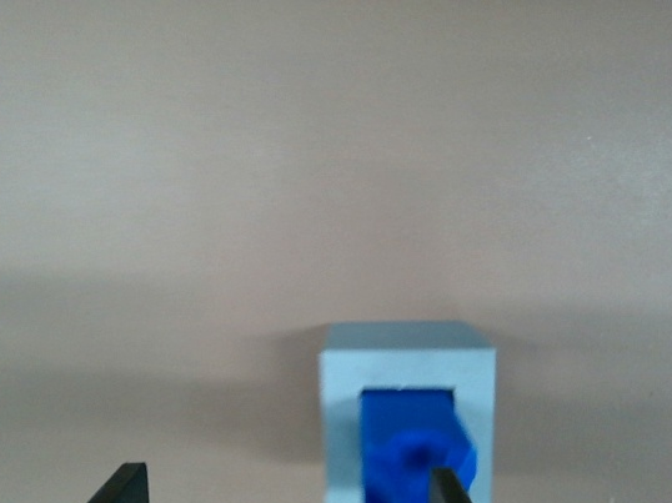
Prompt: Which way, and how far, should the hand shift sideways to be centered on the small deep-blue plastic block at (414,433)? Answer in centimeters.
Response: The side-to-side move that centers the gripper on the small deep-blue plastic block at (414,433) is 4.9 centimeters right.

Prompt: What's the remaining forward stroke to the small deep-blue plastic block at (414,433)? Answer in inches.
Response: The fingertips would draw level with the small deep-blue plastic block at (414,433) after a forward move of 2.4 inches.

